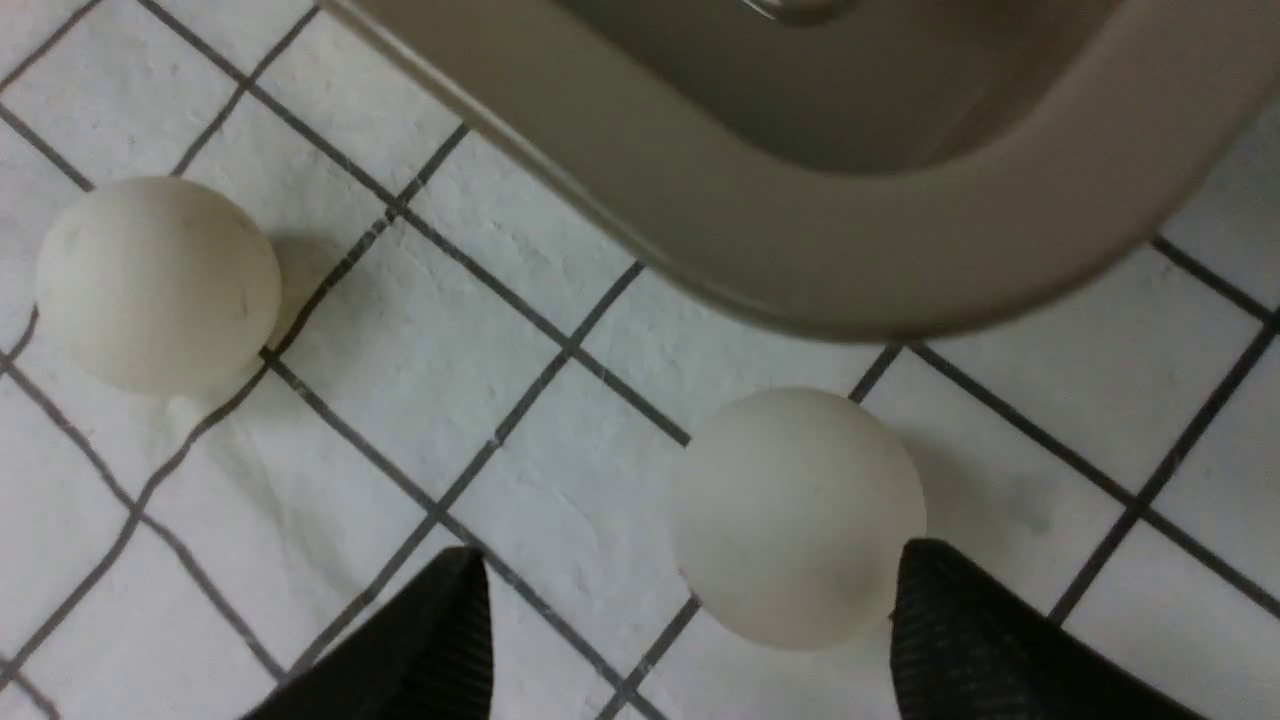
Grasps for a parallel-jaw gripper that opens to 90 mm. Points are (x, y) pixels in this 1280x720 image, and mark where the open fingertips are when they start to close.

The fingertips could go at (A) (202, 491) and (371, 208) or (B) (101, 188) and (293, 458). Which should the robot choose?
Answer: B

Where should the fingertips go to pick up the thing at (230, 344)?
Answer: [[122, 450], [278, 168]]

